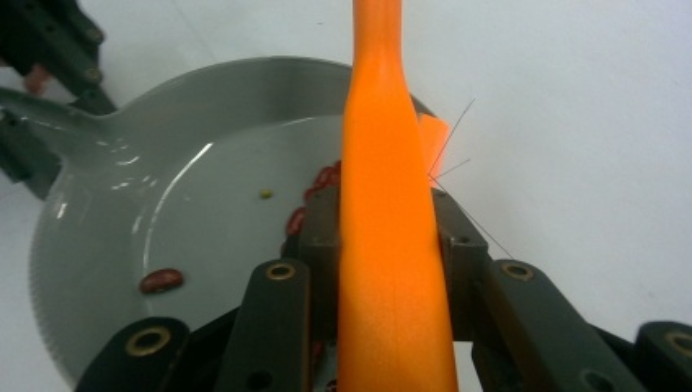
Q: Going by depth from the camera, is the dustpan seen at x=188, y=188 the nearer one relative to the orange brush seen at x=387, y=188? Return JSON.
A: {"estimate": false}
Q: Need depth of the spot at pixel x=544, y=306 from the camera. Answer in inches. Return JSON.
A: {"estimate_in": 2.4}
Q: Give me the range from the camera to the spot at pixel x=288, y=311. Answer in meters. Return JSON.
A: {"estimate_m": 0.060}
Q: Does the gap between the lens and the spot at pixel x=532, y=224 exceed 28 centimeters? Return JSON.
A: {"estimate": false}
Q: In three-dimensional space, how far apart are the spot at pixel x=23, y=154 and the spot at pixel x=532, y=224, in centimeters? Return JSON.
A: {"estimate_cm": 22.2}
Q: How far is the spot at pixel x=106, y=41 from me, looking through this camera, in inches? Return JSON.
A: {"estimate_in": 10.4}
